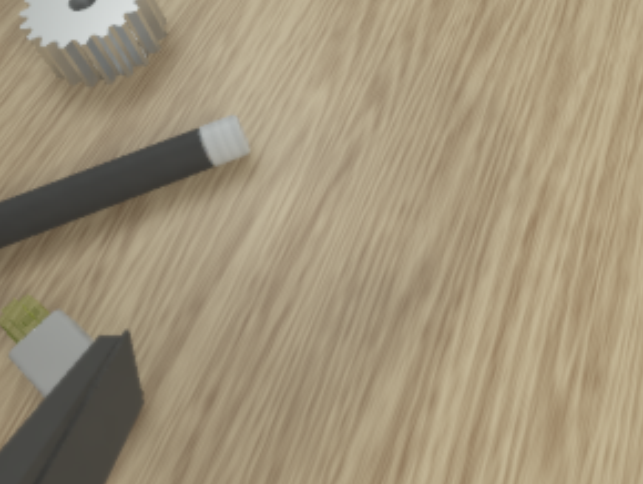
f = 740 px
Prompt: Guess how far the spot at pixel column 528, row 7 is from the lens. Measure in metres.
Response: The depth is 0.271 metres.

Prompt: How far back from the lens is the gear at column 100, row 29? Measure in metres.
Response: The depth is 0.279 metres.

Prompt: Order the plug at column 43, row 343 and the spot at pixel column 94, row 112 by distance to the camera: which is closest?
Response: The plug at column 43, row 343.

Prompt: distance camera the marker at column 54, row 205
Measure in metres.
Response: Approximately 0.254 metres.

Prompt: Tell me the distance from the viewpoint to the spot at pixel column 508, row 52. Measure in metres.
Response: I'd estimate 0.262 metres.

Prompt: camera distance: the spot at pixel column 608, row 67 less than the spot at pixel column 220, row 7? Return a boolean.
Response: true

